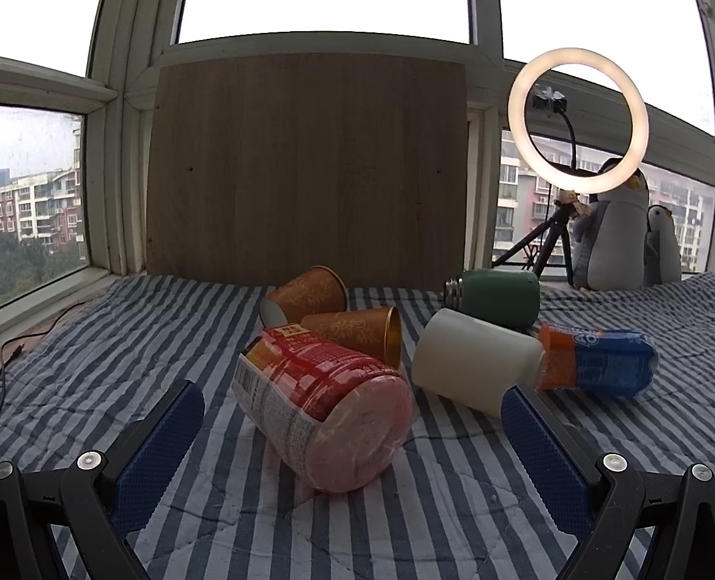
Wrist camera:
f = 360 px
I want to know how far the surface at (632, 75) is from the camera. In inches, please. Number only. 22.7
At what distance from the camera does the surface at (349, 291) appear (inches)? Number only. 21.5
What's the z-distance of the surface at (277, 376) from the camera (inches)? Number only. 8.1
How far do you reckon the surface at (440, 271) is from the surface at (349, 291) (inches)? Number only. 6.3
